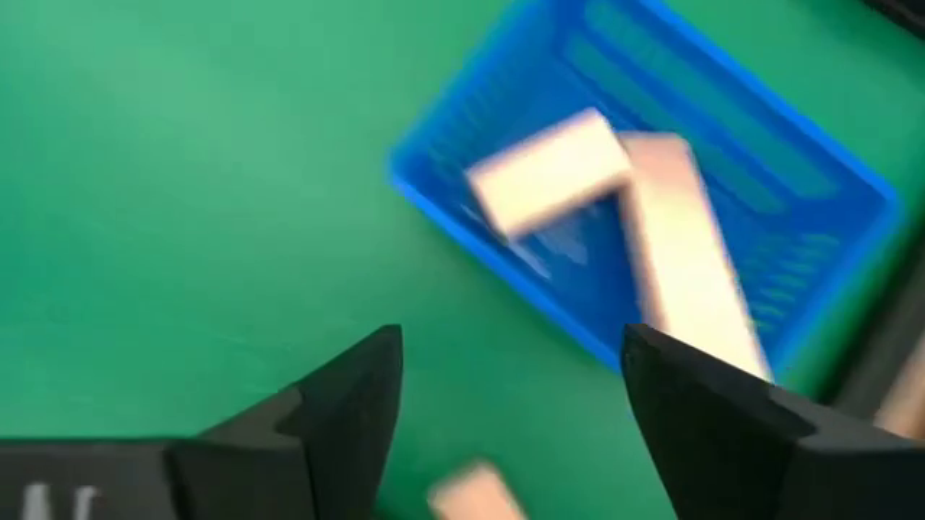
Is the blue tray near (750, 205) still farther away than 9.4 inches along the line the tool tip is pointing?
no

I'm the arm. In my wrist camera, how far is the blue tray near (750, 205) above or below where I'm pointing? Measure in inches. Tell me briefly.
I'd say 0.3 inches up.

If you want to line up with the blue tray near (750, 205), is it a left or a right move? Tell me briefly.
My answer: right.

